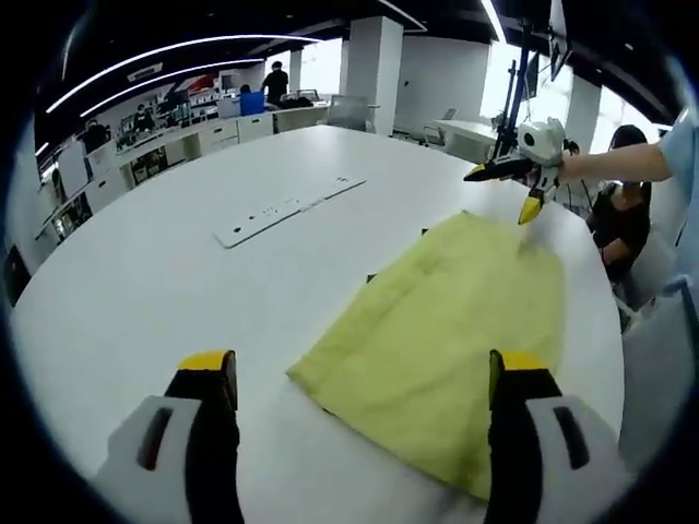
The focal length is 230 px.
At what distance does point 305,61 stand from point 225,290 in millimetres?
6475

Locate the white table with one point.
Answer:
(142,284)

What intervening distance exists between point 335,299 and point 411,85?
5.381 metres

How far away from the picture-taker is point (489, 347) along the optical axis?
0.593 feet

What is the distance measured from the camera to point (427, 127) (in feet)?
8.416

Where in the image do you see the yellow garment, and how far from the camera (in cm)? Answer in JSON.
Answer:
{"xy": [448, 317], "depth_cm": 20.8}

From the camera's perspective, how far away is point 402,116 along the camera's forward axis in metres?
4.421

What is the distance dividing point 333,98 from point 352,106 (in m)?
0.275

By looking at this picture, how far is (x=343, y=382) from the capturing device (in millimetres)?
155

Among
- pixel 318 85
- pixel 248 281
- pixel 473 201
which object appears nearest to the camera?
pixel 248 281

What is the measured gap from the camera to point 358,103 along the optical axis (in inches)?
93.22

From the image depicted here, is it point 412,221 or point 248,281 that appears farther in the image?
point 412,221

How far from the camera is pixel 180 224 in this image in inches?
11.99

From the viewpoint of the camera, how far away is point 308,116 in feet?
7.857

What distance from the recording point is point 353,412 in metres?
0.138

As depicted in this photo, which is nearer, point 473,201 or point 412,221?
point 412,221

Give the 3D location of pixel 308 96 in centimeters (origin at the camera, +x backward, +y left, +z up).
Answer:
(-349.3, 97.1, 299.0)

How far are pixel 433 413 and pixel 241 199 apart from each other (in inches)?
16.48

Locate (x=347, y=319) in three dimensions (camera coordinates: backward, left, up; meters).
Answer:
(-0.200, 0.011, -0.056)
